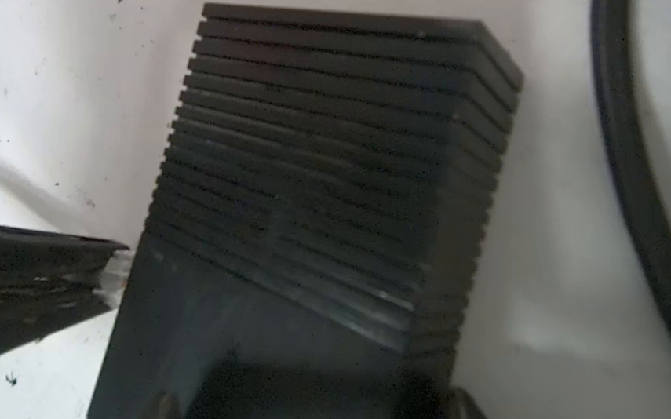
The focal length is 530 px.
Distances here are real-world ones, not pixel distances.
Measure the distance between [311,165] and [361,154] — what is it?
0.033 ft

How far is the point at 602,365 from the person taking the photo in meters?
0.094

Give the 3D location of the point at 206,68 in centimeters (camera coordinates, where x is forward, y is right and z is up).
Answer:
(10.9, -2.8, 2.9)

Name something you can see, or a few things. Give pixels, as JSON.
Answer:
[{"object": "black cable", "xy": [616, 78]}]

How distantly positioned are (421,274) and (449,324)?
16 millimetres

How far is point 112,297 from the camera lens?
0.462ft

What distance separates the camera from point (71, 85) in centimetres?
18.4

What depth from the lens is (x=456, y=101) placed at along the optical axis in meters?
0.082

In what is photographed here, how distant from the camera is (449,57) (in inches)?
3.24

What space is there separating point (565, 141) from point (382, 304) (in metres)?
0.046

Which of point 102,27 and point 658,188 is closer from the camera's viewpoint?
point 658,188

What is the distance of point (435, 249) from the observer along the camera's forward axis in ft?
0.275

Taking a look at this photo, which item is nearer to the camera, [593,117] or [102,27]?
[593,117]

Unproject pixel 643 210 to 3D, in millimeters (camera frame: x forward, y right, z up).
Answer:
(89, 49, 1)

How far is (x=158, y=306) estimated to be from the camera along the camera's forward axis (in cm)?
10.9

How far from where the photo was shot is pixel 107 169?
0.548ft

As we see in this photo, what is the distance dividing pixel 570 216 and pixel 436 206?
0.031m
